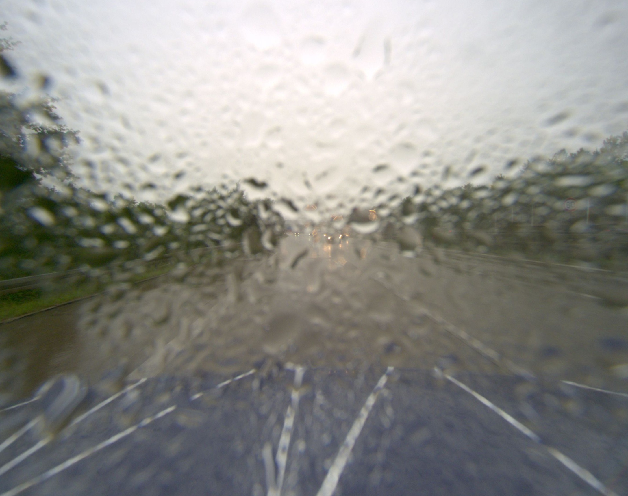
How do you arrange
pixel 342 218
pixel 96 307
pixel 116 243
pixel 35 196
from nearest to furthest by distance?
pixel 96 307 → pixel 35 196 → pixel 116 243 → pixel 342 218

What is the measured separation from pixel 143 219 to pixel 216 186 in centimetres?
2193

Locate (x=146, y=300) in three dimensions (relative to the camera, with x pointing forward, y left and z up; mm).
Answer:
(6768, 4426, -1366)

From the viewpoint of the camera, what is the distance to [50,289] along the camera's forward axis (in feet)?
20.0

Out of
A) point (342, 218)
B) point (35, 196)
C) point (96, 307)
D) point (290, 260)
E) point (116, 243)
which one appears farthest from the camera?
point (342, 218)

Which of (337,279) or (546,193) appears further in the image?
(546,193)

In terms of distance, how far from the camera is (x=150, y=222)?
148 feet

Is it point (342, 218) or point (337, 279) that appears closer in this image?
point (337, 279)

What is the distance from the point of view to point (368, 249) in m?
21.1

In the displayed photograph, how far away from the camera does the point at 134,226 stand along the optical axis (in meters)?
41.0

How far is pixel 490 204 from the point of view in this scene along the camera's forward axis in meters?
51.6

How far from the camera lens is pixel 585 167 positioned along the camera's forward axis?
48.8m

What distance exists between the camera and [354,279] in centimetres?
878

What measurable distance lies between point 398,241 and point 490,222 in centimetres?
3442

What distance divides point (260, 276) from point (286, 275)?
3.38 feet

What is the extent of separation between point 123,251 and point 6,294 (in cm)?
4135

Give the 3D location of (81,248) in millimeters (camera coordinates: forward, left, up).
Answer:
(30916, 28664, -16)

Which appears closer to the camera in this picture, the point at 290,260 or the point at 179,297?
the point at 179,297

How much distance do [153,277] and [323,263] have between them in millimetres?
7310

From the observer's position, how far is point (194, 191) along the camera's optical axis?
3835 cm

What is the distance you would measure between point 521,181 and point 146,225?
64.6 m

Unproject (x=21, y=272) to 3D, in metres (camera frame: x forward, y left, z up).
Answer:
(8.85, 10.38, -0.86)

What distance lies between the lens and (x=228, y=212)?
33055mm
